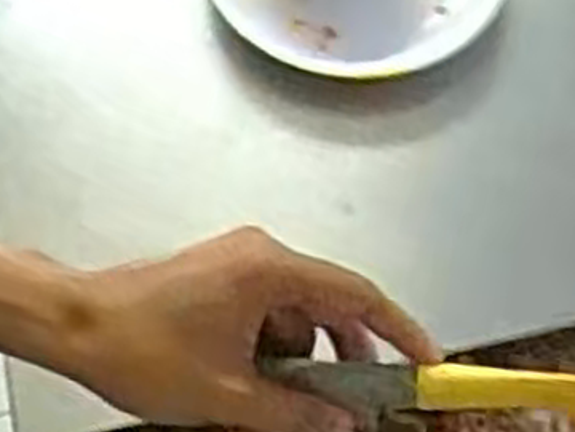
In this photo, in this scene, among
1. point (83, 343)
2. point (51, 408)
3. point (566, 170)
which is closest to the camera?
point (83, 343)

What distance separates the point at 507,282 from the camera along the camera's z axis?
2.660 feet

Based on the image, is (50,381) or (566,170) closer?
(50,381)

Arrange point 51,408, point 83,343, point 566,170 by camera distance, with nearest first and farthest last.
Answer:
1. point 83,343
2. point 51,408
3. point 566,170

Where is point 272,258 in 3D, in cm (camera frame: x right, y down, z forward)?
(-0.6, 1.7, 50.2)

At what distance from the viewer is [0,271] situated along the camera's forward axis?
0.486 metres

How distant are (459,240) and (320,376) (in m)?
0.301

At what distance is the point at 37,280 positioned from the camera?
0.490 meters

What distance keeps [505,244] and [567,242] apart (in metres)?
0.041

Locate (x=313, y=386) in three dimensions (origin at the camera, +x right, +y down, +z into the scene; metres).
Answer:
(0.011, 0.071, 0.523)

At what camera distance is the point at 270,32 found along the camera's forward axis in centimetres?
78.9

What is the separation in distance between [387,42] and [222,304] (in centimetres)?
35.6

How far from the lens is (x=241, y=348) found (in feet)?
1.652

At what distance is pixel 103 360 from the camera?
497mm

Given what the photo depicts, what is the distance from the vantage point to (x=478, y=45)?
2.527ft

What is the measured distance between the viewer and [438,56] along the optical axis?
2.585 ft

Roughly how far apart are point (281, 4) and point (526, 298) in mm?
252

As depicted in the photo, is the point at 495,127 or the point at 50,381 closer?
the point at 50,381

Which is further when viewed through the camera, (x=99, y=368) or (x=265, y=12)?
(x=265, y=12)

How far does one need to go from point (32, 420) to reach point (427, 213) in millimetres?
288

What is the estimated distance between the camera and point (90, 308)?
49.4cm

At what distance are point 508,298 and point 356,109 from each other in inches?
6.43

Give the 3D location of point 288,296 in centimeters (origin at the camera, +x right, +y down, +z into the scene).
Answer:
(0.0, 3.3, 50.4)
